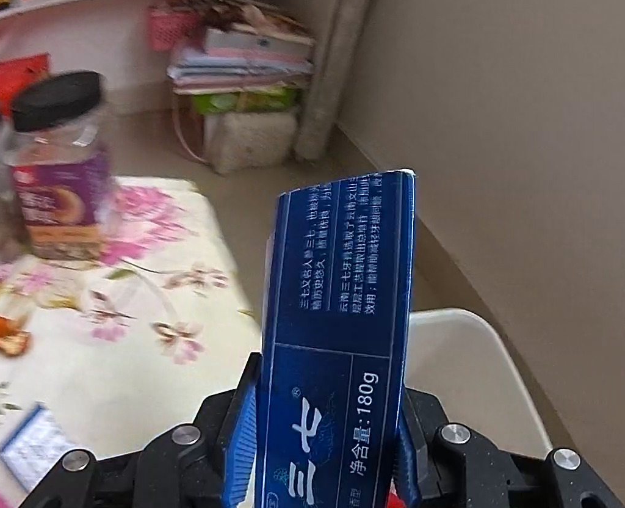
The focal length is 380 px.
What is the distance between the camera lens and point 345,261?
3.63 inches

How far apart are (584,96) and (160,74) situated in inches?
44.96

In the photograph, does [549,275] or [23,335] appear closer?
[23,335]

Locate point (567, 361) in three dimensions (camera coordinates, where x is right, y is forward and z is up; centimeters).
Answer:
(40.9, 48.2, -16.7)

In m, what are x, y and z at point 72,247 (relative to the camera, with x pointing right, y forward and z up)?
(-0.237, 0.316, 0.009)

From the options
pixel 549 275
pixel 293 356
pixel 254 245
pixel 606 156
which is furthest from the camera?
pixel 254 245

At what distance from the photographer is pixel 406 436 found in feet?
0.246

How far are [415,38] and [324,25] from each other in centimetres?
21.4

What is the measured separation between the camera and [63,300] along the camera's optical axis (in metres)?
0.291

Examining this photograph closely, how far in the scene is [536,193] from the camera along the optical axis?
1.691ft

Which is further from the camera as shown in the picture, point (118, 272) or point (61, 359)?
point (118, 272)

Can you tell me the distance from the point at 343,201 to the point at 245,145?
32.49 inches

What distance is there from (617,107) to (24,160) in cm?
67.6

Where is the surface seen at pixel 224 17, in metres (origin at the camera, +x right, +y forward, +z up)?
(-0.199, 0.706, 0.533)

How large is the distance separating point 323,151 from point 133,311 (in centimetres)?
75.9

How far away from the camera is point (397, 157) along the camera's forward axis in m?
0.822

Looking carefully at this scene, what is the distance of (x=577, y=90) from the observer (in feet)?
1.337

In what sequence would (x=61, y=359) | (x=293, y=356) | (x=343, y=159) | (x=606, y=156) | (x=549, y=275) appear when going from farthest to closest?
(x=343, y=159), (x=549, y=275), (x=606, y=156), (x=61, y=359), (x=293, y=356)

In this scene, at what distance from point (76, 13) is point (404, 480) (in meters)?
1.256

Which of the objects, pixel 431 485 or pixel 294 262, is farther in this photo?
pixel 294 262

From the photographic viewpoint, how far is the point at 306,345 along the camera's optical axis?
0.305 feet

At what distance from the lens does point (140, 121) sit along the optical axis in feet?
3.449

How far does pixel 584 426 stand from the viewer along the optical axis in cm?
44.1
